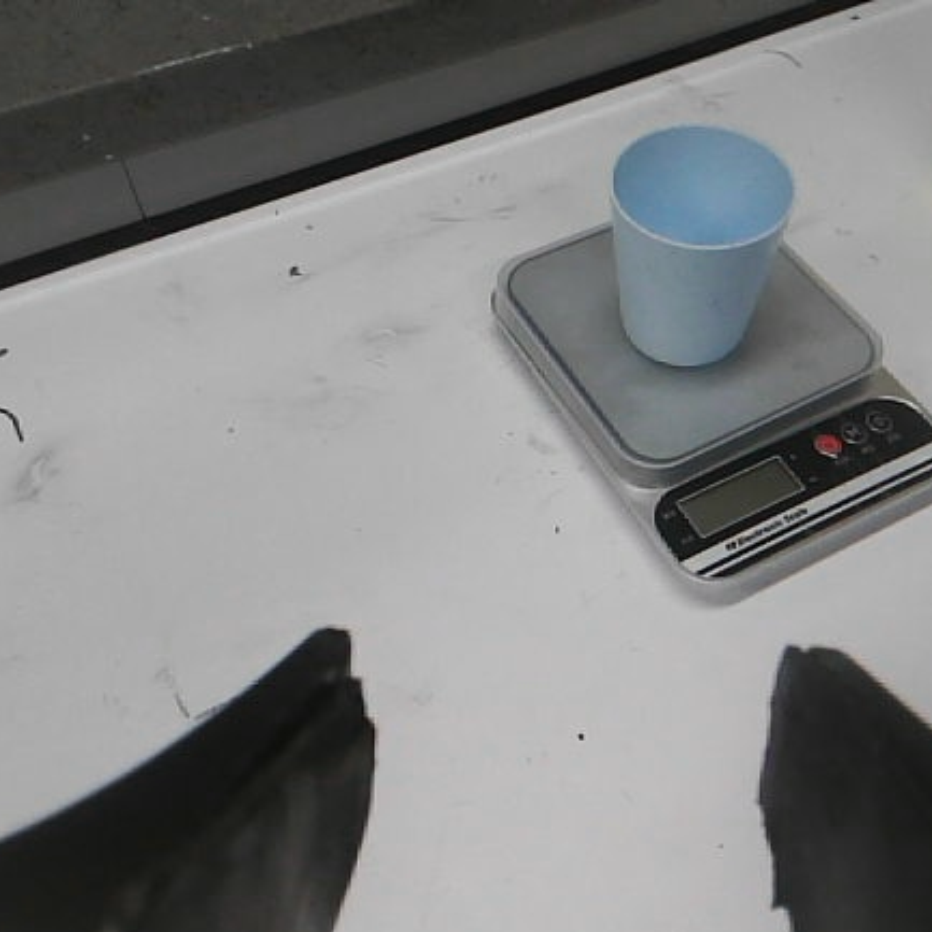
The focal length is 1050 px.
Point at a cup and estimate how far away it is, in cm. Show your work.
Pixel: (702, 199)
Edges: (702, 125), (702, 364)
Size in the image = 364 - 125 = 239 px
Physical size ~ 10.1 cm
Depth = focal length * physical size / size in the image = 1050 * 10.1 / 239 = 44.4 cm
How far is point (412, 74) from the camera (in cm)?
58.6
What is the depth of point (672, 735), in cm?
41.2
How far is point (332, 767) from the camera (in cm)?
10.6
